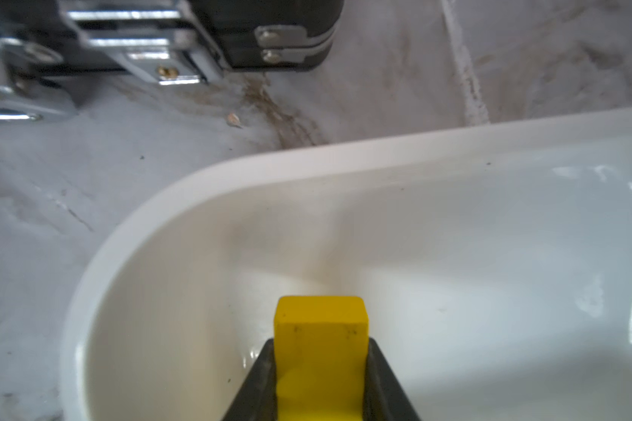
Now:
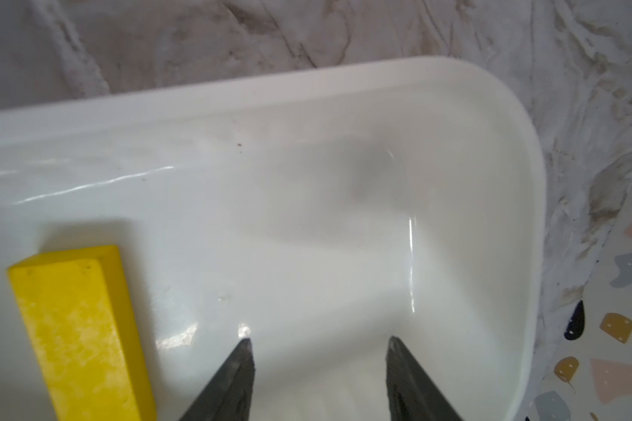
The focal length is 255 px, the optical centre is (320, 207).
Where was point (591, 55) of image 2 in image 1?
out of view
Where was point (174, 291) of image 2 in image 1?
[508, 300]
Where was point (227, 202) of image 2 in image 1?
[563, 220]
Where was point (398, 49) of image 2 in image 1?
out of view
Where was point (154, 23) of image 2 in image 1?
[530, 71]
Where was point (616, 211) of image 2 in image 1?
out of view
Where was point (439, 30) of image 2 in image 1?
out of view
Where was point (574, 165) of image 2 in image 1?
out of view
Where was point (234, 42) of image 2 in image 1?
[585, 79]
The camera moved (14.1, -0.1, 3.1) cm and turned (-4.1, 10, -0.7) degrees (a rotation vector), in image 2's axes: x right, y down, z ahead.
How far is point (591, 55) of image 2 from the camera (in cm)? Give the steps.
Match in image 1: out of view, so can't triangulate
Depth by eye ≈ 16.2 cm
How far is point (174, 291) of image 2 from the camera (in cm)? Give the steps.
Match in image 1: (508, 300)
Lens distortion: small
Corrected for the turn = (508, 300) rotated by (4.1, -10, 0.7) degrees = (443, 273)
Parallax in x = 443 − 174 = 269 px
Pixels from centre = 443 − 320 = 123 px
Depth = (focal length × move right − pixels from centre × move ahead) ÷ parallax = (255 × 14.1 − 123 × 3.1) ÷ 269 = (3595.5 − 381.3) ÷ 269 = 3214.2 ÷ 269 = 11.9 cm
